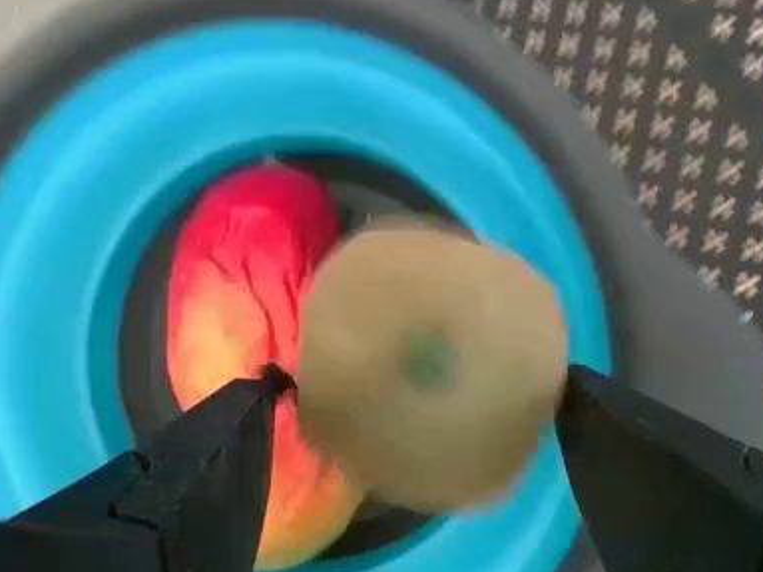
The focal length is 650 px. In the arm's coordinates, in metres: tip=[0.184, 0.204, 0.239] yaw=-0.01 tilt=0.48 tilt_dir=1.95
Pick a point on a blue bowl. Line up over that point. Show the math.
Blue bowl: pixel (38, 289)
Going straight down, the gripper lands at: (411, 387)
Error right in the image ~ -0.124 m
Error up in the image ~ 0.023 m
Image right, in the arm's axes = (cos(yaw), sin(yaw)) = (cos(-0.01), sin(-0.01)) = (1.000, -0.010)
Image up, in the arm's axes = (-sin(yaw), cos(yaw)) = (0.010, 1.000)
Move = error right * image right + error up * image up = -0.124 * (1.000, -0.010) + 0.023 * (0.010, 1.000) = (-0.124, 0.024) m
Target = tip + move = (0.184, 0.204) + (-0.124, 0.024) = (0.060, 0.228) m
Distance to move = sqrt((-0.124)**2 + 0.024**2) = 0.126 m
Lined up to begin with (within 0.02 m)? 0.126 >= 0.02, so no
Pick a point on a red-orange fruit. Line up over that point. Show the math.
Red-orange fruit: pixel (232, 317)
Going straight down, the gripper lands at: (411, 387)
Error right in the image ~ -0.058 m
Error up in the image ~ 0.013 m
Image right, in the arm's axes = (cos(yaw), sin(yaw)) = (cos(-0.01), sin(-0.01)) = (1.000, -0.010)
Image up, in the arm's axes = (-sin(yaw), cos(yaw)) = (0.010, 1.000)
Move = error right * image right + error up * image up = -0.058 * (1.000, -0.010) + 0.013 * (0.010, 1.000) = (-0.058, 0.014) m
Target = tip + move = (0.184, 0.204) + (-0.058, 0.014) = (0.126, 0.218) m
Distance to move = sqrt((-0.058)**2 + 0.014**2) = 0.060 m
Lined up to begin with (within 0.02 m)? 0.060 >= 0.02, so no
